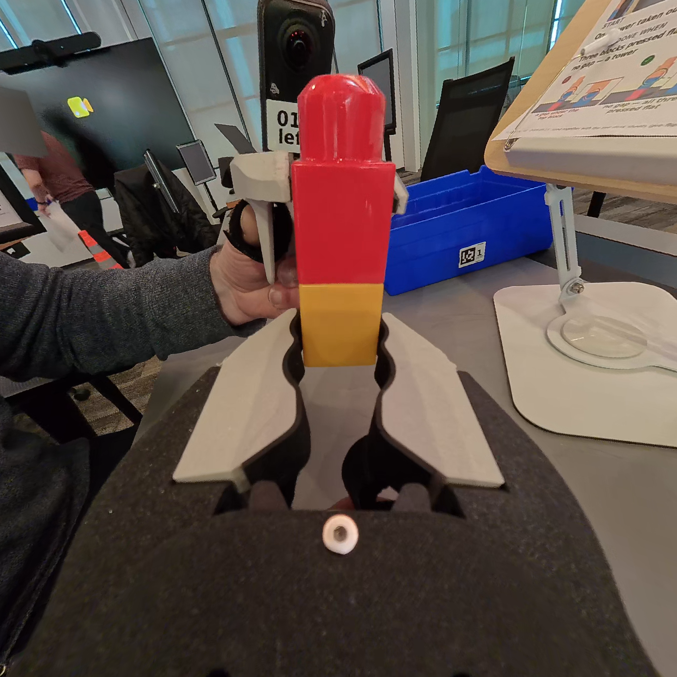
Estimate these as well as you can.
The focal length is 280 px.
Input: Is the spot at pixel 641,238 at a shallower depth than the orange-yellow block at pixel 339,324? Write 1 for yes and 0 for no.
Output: 0
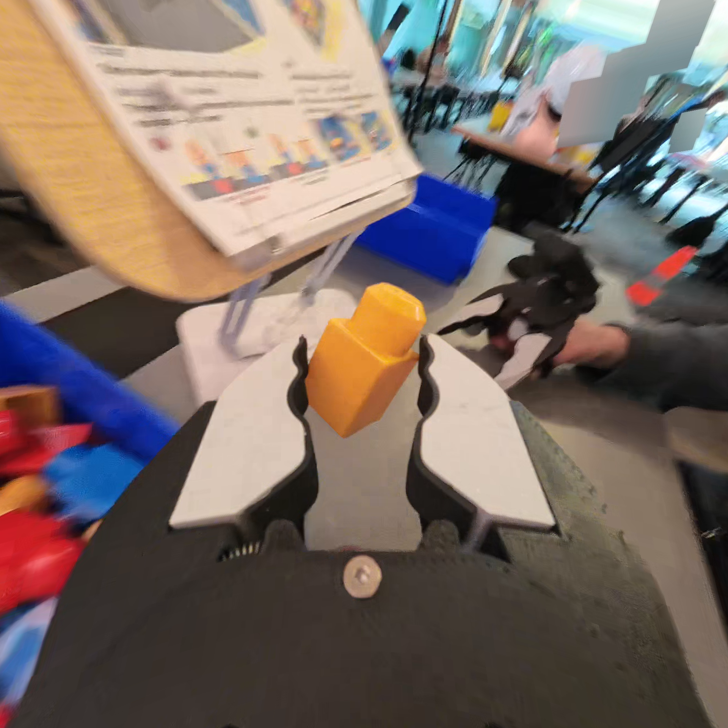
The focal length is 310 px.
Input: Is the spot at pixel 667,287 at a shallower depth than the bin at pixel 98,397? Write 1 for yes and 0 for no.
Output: 0
